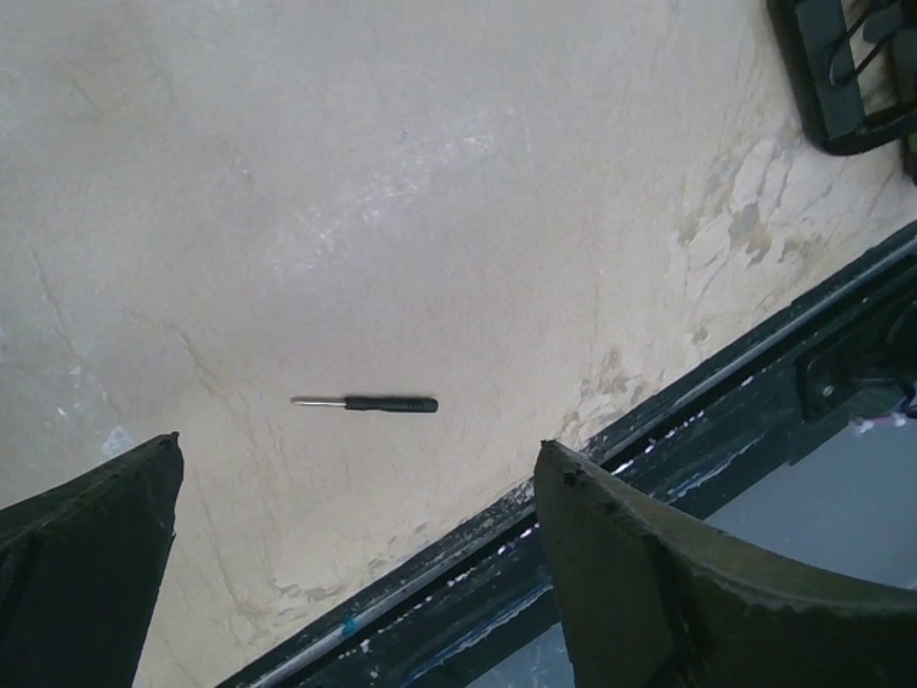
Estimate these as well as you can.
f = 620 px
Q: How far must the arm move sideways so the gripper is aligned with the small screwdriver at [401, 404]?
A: Probably 0.014 meters to the right.
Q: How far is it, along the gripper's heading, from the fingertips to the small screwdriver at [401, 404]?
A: Estimated 0.117 meters.
